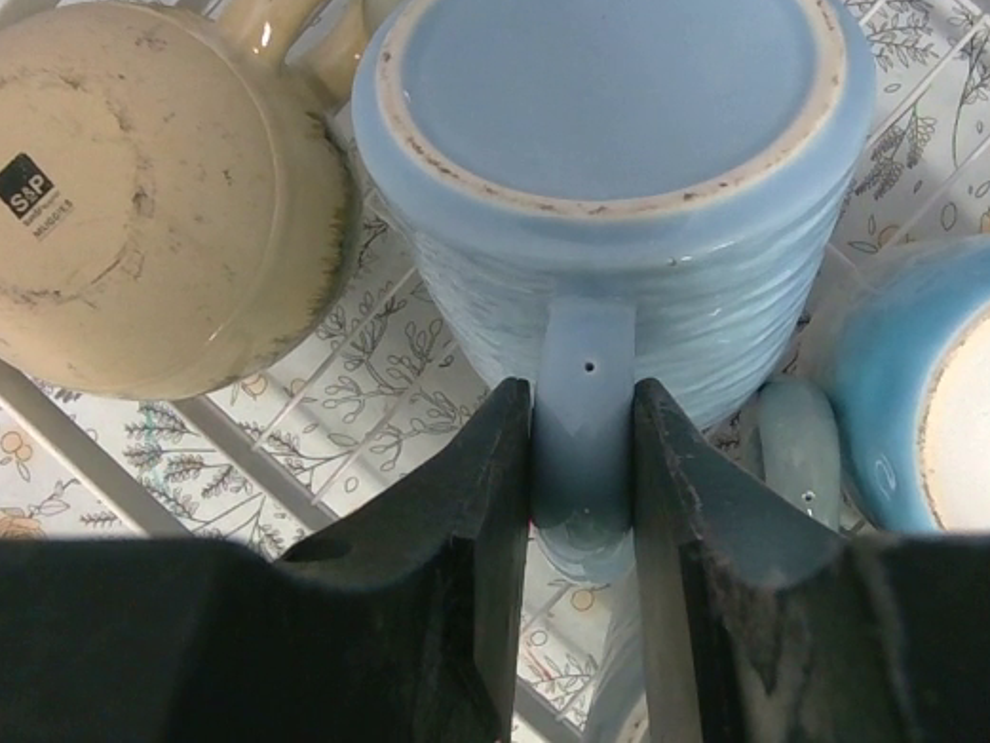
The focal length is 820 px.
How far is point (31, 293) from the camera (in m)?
0.172
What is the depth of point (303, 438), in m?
0.310
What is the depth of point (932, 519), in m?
0.168
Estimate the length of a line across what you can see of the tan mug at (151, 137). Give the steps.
Physical span ≈ 9.4 cm
Edges: (114, 0), (220, 387)
Apparent span = √((220 - 114)² + (387 - 0)²) = 401 px
